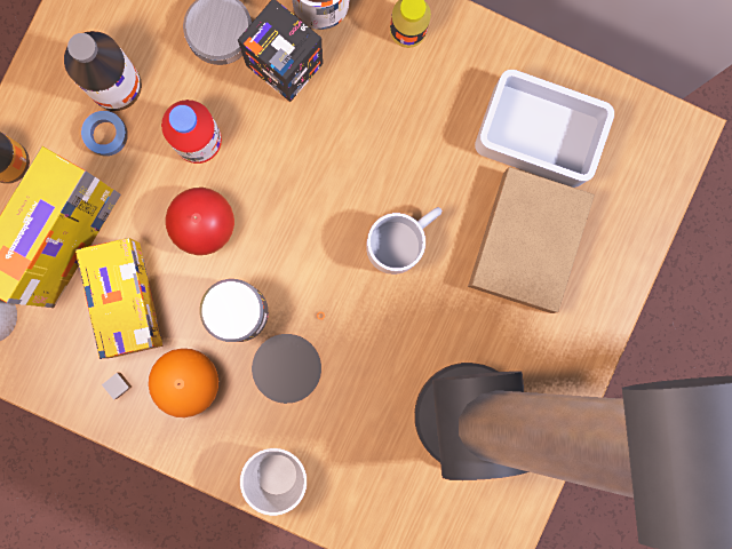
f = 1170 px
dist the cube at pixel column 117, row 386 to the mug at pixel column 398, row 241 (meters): 0.39
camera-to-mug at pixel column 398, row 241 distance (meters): 1.47
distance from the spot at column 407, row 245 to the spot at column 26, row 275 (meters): 0.47
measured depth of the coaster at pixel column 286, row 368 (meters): 1.46
